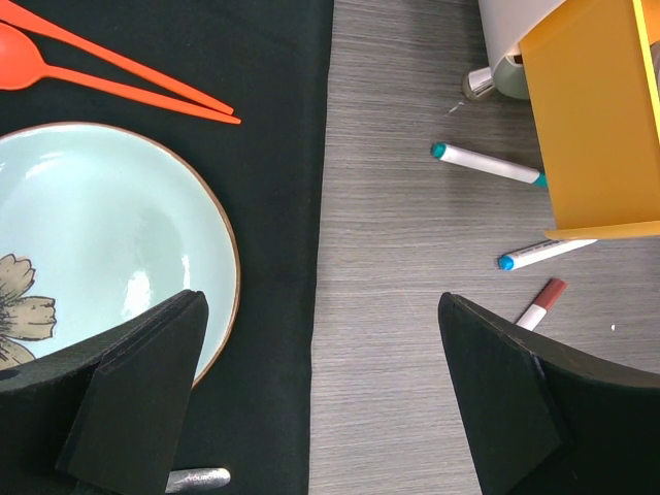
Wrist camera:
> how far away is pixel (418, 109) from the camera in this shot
Roughly 0.326 meters
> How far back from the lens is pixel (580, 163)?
Roughly 0.209 meters
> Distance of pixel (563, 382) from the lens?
Roughly 0.071 meters
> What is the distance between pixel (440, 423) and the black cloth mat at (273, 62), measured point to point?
Roughly 0.309 meters
